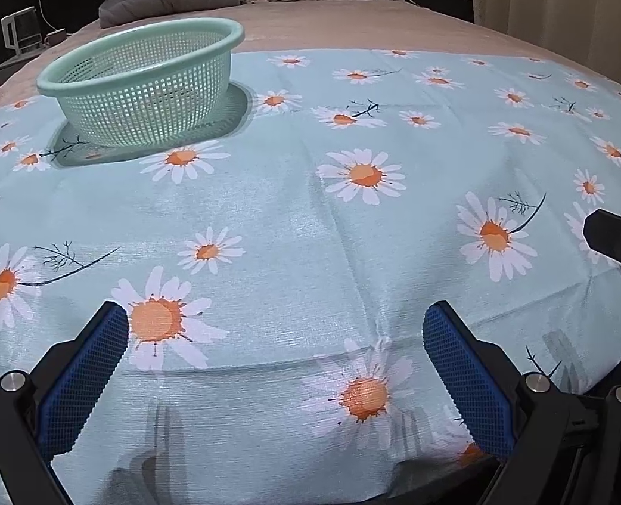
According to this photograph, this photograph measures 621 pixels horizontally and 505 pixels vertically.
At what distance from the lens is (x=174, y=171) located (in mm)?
241

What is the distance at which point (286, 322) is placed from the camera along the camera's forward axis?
0.17m

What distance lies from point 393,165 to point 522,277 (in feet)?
0.40

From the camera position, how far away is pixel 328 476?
0.440 ft

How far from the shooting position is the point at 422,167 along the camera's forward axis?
25.5 cm

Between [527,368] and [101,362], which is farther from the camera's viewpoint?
[527,368]

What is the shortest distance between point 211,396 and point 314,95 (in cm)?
31.3

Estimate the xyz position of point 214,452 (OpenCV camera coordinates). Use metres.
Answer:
(-0.037, 0.084, 0.133)

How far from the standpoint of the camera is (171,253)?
19.7cm

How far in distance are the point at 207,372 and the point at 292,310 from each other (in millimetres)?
50

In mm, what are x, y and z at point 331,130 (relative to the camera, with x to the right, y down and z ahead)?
(19, -101, 296)

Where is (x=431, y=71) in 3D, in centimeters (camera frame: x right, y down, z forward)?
(17.4, -24.2, 44.3)

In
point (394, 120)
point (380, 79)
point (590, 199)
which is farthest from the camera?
point (380, 79)

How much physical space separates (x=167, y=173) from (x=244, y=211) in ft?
0.23

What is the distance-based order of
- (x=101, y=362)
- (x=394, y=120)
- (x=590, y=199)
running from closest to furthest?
(x=101, y=362), (x=590, y=199), (x=394, y=120)

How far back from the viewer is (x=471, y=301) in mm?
184

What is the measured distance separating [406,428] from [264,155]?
0.20 meters

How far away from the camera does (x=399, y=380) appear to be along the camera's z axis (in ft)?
0.51

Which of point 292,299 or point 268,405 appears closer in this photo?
point 268,405

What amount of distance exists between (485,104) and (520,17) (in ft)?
4.88

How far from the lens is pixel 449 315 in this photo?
0.11 m

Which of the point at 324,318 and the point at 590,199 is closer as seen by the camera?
the point at 324,318

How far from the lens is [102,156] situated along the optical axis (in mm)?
277
